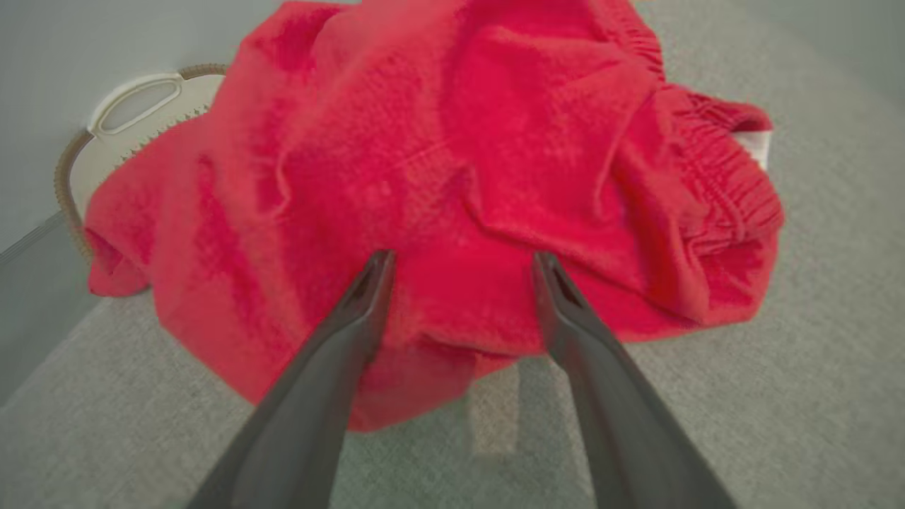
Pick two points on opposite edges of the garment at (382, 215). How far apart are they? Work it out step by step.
Actual span ≈ 23.8 cm
Endpoints: (83, 221), (782, 207)
Apparent span = √((782 − 83)² + (221 − 207)²) = 699 px
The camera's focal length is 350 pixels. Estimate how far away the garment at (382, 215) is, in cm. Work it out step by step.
Depth = focal length × actual span / apparent span = 350 × 23.8 / 699 = 11.9 cm
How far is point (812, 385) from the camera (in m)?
0.112
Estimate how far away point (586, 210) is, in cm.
10.4
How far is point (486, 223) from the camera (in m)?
0.109
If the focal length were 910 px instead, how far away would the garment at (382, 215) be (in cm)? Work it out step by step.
Depth = focal length × actual span / apparent span = 910 × 23.8 / 699 = 31.0 cm
